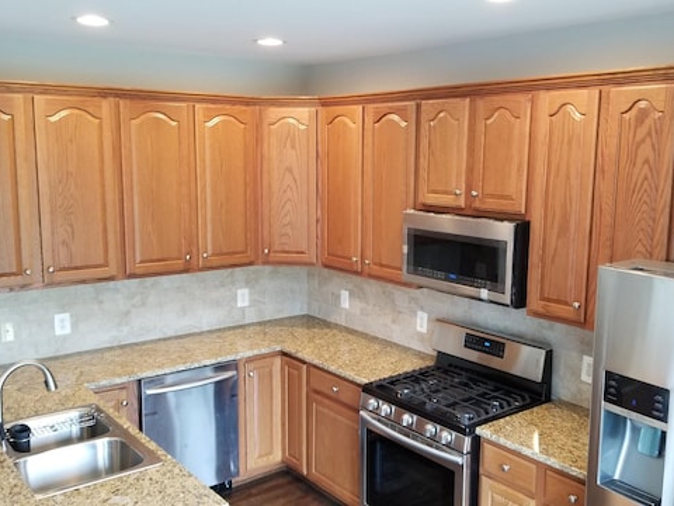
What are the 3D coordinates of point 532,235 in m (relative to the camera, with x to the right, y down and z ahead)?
(0.82, -0.07, 2.79)

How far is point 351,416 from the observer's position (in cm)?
350

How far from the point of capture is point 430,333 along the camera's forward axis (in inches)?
149

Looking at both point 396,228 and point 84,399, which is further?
point 396,228

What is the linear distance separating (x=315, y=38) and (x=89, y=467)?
2.16 meters

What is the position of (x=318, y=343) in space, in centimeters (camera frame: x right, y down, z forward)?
(-11, 54, 400)

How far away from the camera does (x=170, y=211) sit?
3.67 metres

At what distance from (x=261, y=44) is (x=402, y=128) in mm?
872

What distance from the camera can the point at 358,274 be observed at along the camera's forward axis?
3.75 m

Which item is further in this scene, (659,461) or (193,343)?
(193,343)

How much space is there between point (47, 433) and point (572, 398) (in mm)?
2267

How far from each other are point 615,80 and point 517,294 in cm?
95

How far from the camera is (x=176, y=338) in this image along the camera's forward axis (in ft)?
13.5

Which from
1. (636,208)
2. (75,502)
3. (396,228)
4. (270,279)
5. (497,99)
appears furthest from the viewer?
(270,279)

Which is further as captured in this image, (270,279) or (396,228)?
(270,279)

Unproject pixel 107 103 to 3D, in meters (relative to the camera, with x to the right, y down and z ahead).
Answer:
(-1.16, -0.75, 3.40)

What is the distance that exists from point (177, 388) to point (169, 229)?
2.81 ft

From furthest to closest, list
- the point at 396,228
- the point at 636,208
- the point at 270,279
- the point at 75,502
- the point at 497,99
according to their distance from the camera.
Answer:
1. the point at 270,279
2. the point at 396,228
3. the point at 497,99
4. the point at 636,208
5. the point at 75,502

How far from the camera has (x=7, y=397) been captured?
299 centimetres

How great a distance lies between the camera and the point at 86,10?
266 cm

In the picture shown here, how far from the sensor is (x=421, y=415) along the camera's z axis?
2959 mm

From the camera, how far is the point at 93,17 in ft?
9.21

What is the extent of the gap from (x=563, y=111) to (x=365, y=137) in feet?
3.97
